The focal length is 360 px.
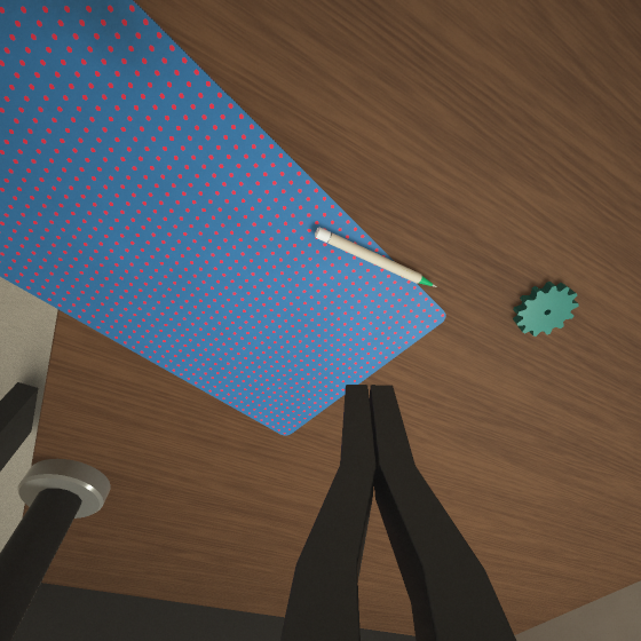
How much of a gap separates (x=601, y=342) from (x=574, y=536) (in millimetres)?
408

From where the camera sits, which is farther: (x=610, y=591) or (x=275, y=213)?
(x=610, y=591)

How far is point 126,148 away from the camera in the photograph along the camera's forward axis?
228mm

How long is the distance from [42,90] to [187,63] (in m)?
0.088

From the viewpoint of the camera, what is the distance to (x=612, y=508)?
516 mm

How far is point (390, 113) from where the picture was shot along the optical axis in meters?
0.225

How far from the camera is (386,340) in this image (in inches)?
12.77

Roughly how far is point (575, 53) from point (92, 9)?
0.275 m

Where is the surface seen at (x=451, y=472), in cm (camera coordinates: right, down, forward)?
(16.5, 19.1, 44.8)

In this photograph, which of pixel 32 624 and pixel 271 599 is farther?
pixel 271 599

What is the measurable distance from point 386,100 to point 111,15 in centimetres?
15.9

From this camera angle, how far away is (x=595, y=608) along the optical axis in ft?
2.344

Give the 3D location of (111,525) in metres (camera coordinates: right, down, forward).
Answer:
(-0.285, 0.281, 0.486)

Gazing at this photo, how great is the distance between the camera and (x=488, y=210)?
0.861ft

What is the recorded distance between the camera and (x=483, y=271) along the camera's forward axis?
29.1 centimetres

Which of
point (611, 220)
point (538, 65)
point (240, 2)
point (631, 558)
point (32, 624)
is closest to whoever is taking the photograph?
point (240, 2)

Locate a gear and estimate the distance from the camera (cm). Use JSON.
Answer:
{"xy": [545, 308], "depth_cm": 30.4}

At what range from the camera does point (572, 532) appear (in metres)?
0.553

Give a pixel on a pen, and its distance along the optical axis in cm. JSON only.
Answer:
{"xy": [371, 256], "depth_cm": 26.9}
